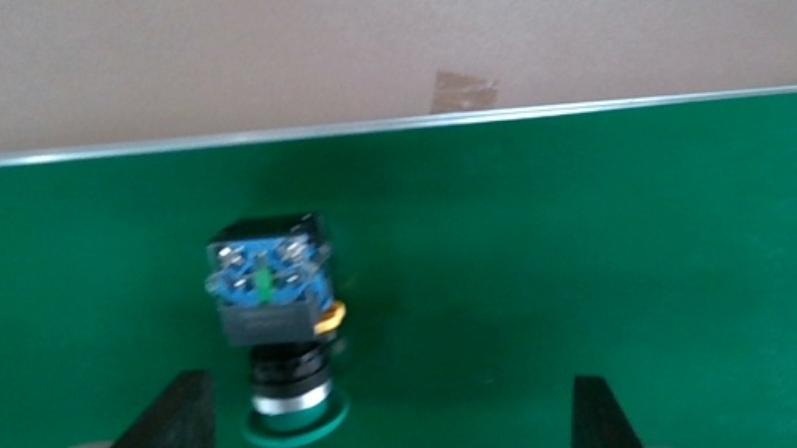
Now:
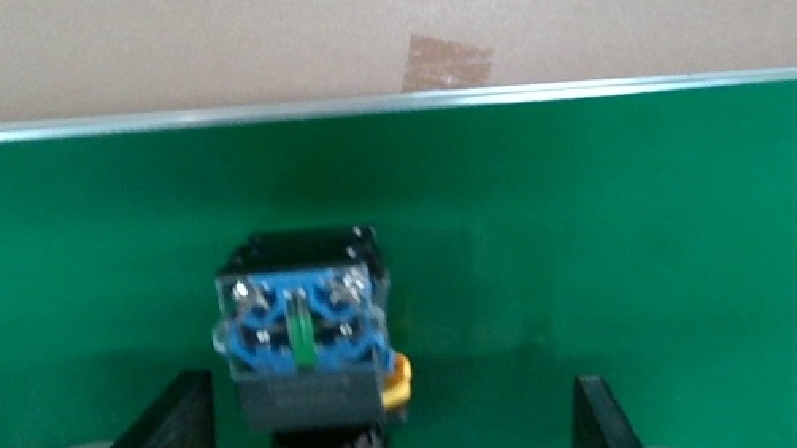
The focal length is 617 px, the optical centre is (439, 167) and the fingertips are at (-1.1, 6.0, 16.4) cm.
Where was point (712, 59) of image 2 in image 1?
[668, 84]
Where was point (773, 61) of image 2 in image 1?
[720, 85]
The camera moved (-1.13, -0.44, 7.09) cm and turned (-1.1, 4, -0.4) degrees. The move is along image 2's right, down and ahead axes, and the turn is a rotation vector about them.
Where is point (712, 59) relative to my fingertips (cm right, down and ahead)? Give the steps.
In image 1: (668, 84)
Lens distortion: small
Without the rotation = (668, 84) rotated by (1.1, -4, 0.4) degrees = (621, 75)
Shift in x = 621 - 712 = -91 px
Pixels from centre = 621 - 439 = 182 px
Depth = (focal length * move right - pixels from centre * move ahead) / shift = (617 * (-1.13) - 182 * 7.09) / (-91) = (-697.21 - 1290.38) / (-91) = -1987.59 / (-91) = 21.8 cm
Right of the camera = (x - centre x) * depth / focal length = (712 - 439) * 21.8 / 617 = 9.6 cm
Down from the camera = (y - centre y) * depth / focal length = (59 - 167) * 21.8 / 617 = -3.8 cm
From the fingertips = (right, down, depth) - fingertips = (9.6, -3.8, 21.8) - (-1.1, 6.0, 16.4) = (10.7, -9.8, 5.4) cm
Is that point where the fingertips would close? no
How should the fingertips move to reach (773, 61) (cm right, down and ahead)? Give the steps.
In image 1: (720, 85)
Lens distortion: small
Without the rotation = (720, 85) rotated by (1.1, -4, 0.4) degrees = (671, 77)
Shift in x = 671 - 773 = -102 px
Pixels from centre = 671 - 439 = 232 px
Depth = (focal length * move right - pixels from centre * move ahead) / shift = (617 * (-1.13) - 232 * 7.09) / (-102) = (-697.21 - 1644.88) / (-102) = -2342.09 / (-102) = 23.0 cm
Right of the camera: about 12.7 cm
Down from the camera: about -4.0 cm
From the fingertips = (right, down, depth) - fingertips = (12.7, -4.0, 23.0) - (-1.1, 6.0, 16.4) = (13.8, -10.0, 6.6) cm
Is that point where the fingertips would close? no
